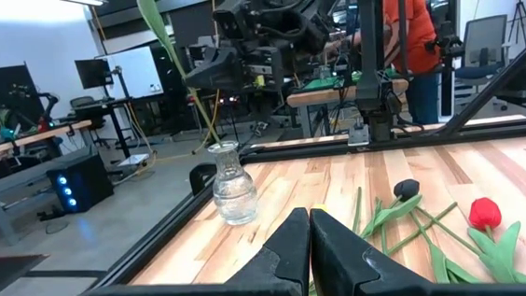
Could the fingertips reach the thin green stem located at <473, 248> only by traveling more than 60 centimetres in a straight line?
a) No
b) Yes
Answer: a)
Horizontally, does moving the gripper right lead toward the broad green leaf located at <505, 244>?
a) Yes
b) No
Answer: a)
